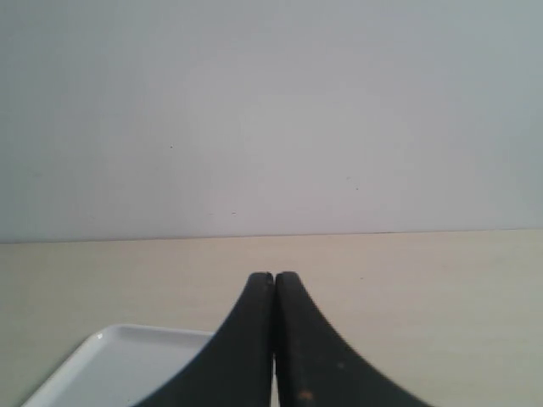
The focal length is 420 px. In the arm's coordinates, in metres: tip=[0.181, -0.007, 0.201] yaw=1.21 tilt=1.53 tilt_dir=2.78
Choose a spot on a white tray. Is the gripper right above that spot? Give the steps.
White tray: at (126, 360)
Where the gripper would land: below the image
Gap right in the image: about -0.165 m
Gap up in the image: about 0.244 m
Image right, in the arm's axes = (cos(yaw), sin(yaw)) = (cos(1.21), sin(1.21)) = (0.353, 0.936)
Image up, in the arm's axes = (-sin(yaw), cos(yaw)) = (-0.936, 0.353)
Move = gap right * image right + gap up * image up = -0.165 * (0.353, 0.936) + 0.244 * (-0.936, 0.353) = (-0.287, -0.068) m
New position = tip + move = (0.181, -0.007) + (-0.287, -0.068) = (-0.106, -0.075) m
Length of the move = sqrt((-0.287)^2 + (-0.068)^2) = 0.295 m
Lined up (within 0.02 m)? 0.295 >= 0.02, so no
